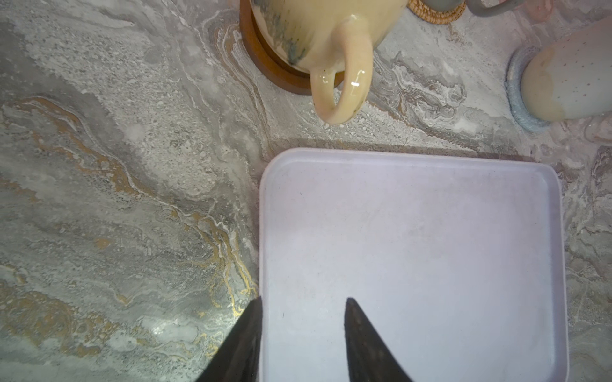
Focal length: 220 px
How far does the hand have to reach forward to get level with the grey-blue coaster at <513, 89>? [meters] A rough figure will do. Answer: Around 0.23 m
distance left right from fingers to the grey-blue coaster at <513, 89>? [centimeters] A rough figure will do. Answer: Right by 26 cm
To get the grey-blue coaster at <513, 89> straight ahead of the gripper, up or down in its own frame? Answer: Up
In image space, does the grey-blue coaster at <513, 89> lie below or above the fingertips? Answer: Above
